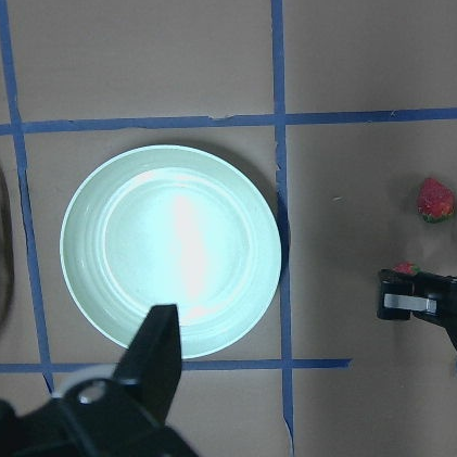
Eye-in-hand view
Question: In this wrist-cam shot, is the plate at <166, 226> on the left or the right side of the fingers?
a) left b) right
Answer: a)

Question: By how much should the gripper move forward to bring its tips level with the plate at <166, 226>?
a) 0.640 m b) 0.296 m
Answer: b)

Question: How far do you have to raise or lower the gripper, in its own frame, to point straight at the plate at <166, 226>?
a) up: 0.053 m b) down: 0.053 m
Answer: b)

